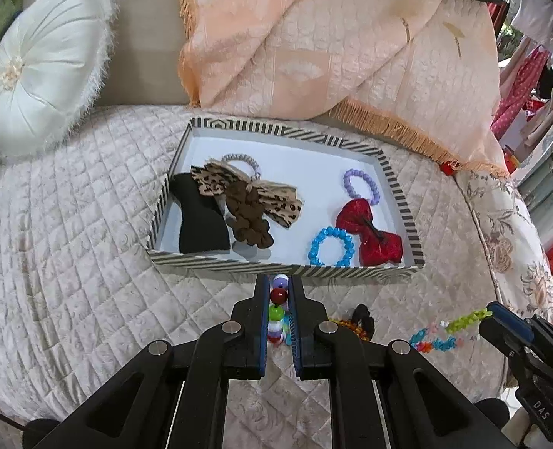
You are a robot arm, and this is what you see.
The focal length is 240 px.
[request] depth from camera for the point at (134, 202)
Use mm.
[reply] 267 millimetres
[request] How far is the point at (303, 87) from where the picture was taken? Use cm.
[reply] 37 centimetres
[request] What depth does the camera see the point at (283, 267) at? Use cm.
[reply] 23 centimetres
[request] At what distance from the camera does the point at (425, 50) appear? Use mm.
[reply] 304 millimetres
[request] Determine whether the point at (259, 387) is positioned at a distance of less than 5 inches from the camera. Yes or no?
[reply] no
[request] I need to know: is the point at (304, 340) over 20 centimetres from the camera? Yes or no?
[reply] no
